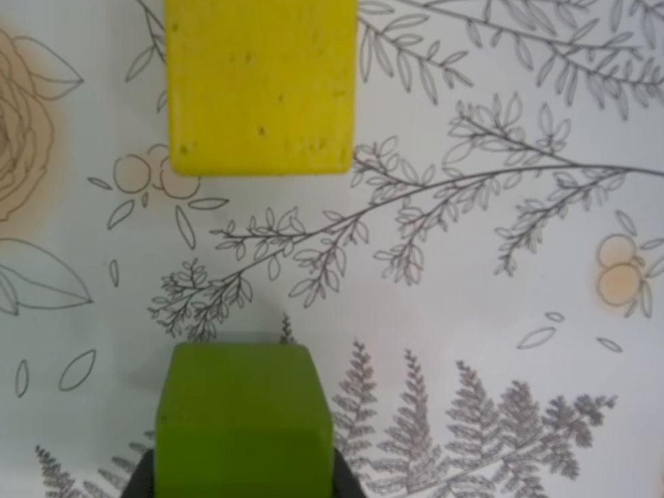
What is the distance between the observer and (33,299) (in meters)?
0.094

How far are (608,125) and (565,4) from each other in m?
0.027

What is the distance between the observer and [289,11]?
6.6 centimetres

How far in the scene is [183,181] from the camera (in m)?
0.096

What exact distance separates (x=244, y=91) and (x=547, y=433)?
0.111m

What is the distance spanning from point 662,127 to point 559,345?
0.168 feet

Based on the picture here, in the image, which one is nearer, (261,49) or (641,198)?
(261,49)

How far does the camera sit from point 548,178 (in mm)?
114

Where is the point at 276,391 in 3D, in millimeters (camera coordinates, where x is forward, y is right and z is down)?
(86, -11, 25)

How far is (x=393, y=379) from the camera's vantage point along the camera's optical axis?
118mm

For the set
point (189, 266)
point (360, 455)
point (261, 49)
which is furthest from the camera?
point (360, 455)

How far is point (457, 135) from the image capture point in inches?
4.24

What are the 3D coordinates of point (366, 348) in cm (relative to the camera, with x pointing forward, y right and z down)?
(11.5, 0.7, 2.2)

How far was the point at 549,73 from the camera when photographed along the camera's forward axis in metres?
0.109

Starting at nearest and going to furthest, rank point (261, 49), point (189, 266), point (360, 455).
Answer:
point (261, 49) → point (189, 266) → point (360, 455)

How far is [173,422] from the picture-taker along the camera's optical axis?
7.3 cm

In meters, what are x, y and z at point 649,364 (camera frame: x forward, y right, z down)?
(0.131, 0.074, 0.025)

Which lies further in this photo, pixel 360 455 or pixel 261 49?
pixel 360 455

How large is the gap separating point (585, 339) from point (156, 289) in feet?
0.338

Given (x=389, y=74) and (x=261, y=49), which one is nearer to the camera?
(x=261, y=49)

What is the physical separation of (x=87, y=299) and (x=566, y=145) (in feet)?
0.373

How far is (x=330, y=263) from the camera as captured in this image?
0.108 meters
